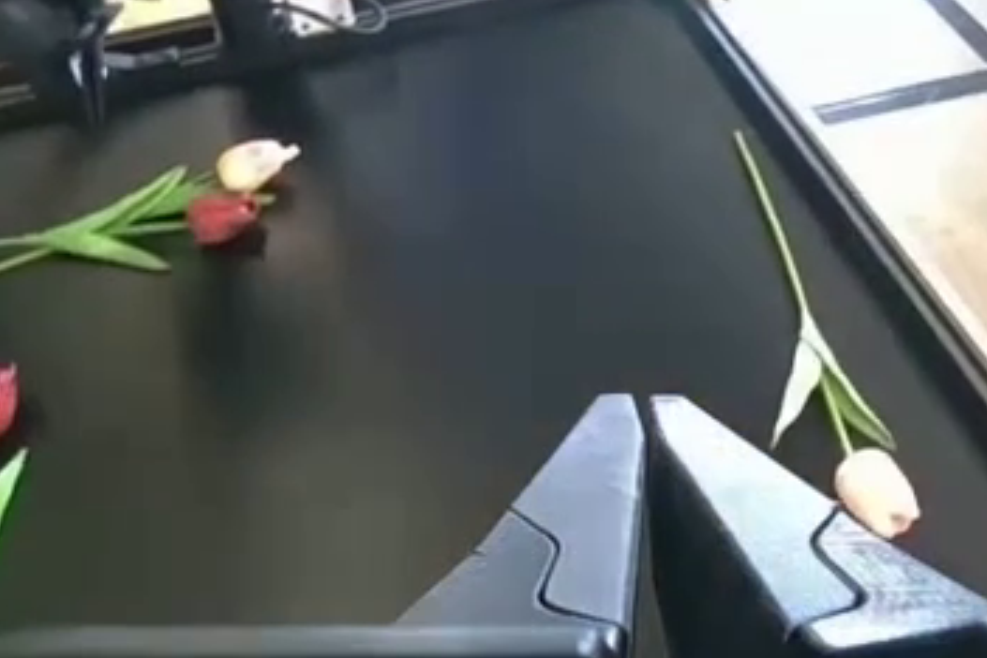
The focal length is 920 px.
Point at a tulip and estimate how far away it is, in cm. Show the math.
Location: (873, 487)
Opposite edges: (851, 457), (901, 532)
Span in pixels = √((901 - 851)² + (532 - 457)²) = 90 px
True span ≈ 4.5 cm
Distance from the camera = focal length × true span / span in pixels = 920 × 4.5 / 90 = 46.0 cm
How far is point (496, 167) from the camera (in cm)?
69.0
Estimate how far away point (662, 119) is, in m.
0.719
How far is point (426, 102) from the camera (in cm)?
74.1
